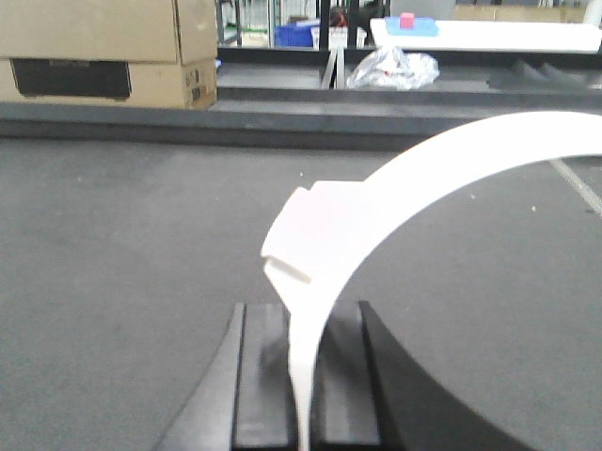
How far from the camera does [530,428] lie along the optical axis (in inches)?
16.87

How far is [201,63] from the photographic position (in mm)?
1041

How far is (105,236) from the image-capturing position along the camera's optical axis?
695mm

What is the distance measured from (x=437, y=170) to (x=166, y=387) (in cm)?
43.9

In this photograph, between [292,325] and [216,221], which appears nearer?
[292,325]

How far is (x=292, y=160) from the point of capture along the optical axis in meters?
0.915

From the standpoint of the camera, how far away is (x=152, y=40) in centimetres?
89.6

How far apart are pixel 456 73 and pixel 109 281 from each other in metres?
1.529

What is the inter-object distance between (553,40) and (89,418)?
7.298 feet

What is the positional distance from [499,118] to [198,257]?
57.2 cm

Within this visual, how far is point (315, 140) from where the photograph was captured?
3.113 feet

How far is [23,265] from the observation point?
63.5 centimetres

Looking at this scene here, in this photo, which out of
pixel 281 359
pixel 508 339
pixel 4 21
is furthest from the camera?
pixel 4 21

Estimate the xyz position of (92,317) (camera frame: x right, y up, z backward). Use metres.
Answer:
(-0.246, -0.127, -0.553)

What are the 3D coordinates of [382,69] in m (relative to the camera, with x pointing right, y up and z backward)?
(0.286, 0.495, -1.619)

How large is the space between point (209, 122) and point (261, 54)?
100.6 centimetres

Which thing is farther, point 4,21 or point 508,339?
point 4,21

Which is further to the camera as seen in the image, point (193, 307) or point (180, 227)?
point (180, 227)

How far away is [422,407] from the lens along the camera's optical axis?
0.073 meters

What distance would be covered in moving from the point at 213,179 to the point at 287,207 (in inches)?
29.51

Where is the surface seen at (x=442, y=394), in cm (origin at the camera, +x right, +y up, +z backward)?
(2.4, -3.1, -7.8)

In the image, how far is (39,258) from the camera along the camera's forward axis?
64.8cm

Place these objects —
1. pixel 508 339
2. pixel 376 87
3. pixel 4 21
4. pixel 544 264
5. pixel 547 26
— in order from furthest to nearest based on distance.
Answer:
pixel 547 26 > pixel 376 87 > pixel 4 21 > pixel 544 264 > pixel 508 339
